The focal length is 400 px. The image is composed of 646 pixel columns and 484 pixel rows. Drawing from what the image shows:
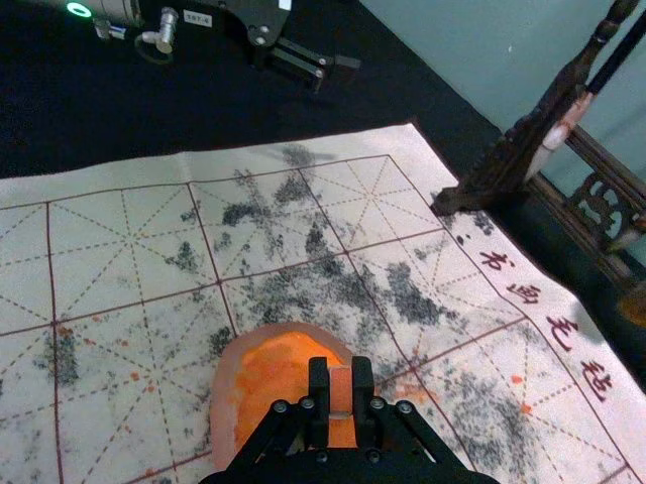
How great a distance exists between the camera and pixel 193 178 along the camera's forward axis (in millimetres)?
326

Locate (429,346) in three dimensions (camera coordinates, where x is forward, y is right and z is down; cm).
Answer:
(26.4, 7.3, 7.0)

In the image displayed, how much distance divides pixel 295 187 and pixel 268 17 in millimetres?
132

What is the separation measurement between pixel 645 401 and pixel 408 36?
1.678 feet

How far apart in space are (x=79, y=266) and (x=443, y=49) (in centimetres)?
48.9

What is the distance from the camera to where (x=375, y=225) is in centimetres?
33.1

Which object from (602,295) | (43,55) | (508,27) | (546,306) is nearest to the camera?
(546,306)

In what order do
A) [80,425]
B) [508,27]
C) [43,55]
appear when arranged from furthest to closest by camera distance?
[508,27], [43,55], [80,425]

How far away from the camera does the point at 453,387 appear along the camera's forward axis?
0.25 metres

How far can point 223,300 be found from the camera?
262mm

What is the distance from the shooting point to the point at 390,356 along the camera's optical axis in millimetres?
258

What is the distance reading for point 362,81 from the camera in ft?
1.57

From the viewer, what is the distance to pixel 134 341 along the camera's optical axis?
0.769 feet

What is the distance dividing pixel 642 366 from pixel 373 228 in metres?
0.22

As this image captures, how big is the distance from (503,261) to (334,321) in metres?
0.16

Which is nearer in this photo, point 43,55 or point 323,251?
point 323,251

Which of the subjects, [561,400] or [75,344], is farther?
[561,400]

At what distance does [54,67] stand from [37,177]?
15.6 centimetres

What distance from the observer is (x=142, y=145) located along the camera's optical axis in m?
0.34

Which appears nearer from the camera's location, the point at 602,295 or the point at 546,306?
the point at 546,306

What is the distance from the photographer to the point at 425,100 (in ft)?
1.56

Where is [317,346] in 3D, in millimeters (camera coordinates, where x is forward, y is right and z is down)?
(237, -2, 62)

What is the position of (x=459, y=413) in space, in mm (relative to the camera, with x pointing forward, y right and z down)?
(235, 83, 102)
